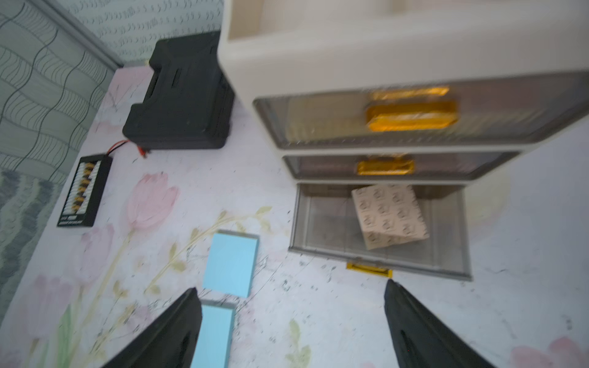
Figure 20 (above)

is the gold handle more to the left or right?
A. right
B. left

A. right

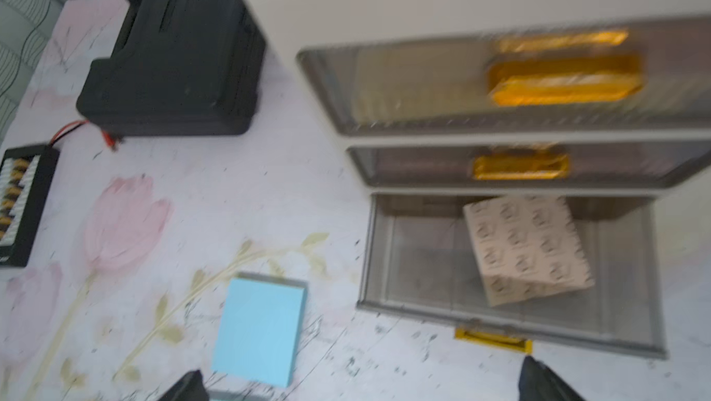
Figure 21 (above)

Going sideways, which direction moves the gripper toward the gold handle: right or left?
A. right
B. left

A. right

